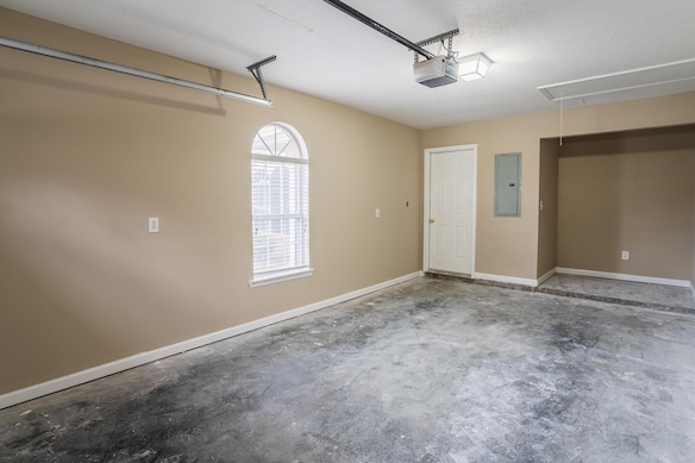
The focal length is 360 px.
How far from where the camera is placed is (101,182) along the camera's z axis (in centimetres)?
268

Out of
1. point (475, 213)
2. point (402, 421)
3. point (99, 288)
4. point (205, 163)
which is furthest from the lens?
point (475, 213)

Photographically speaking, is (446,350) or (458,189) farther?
(458,189)

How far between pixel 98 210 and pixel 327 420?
7.40 feet

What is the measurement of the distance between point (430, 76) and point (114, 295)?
2.96 meters

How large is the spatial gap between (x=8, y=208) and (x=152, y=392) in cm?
156

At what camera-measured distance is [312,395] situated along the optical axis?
2515 mm

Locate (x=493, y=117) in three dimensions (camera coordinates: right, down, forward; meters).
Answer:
(2.18, -1.71, 5.35)

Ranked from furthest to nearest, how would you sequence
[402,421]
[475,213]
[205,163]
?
[475,213], [205,163], [402,421]

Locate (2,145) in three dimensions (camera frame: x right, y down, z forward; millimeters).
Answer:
(-2238, -558, 2276)

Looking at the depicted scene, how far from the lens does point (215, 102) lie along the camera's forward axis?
10.9 feet

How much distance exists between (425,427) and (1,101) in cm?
336

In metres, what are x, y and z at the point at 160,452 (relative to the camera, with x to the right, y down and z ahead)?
(-1.01, 1.19, 1.93)

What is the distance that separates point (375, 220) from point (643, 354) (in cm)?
324

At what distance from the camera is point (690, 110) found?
413 cm

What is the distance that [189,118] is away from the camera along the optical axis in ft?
10.3

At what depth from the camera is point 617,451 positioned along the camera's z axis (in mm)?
1969

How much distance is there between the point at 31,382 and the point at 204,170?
1985 millimetres

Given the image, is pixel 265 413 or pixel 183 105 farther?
pixel 183 105

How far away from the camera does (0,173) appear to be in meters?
2.28

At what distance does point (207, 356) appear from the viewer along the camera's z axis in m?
3.13

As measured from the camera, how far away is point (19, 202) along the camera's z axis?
2.36m

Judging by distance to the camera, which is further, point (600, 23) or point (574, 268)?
point (574, 268)
